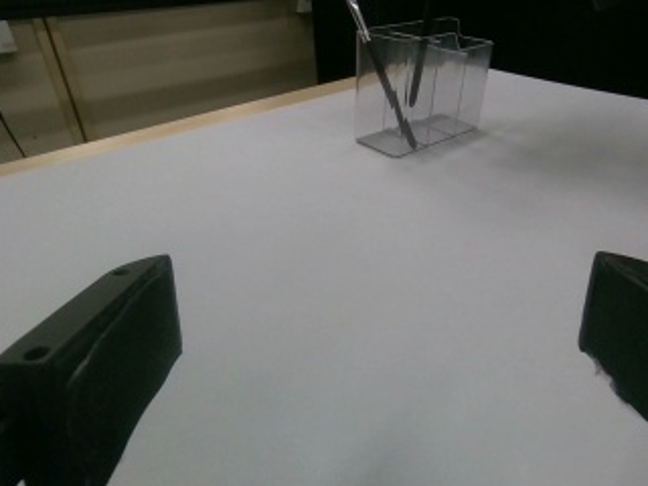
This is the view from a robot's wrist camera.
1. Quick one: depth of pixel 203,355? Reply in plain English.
Pixel 203,355 sits about 212 mm away.
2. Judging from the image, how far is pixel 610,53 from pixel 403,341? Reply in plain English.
Looks like 901 mm.
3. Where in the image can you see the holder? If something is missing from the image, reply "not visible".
426,86
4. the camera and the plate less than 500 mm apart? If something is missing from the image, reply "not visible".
not visible
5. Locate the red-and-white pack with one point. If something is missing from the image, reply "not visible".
not visible
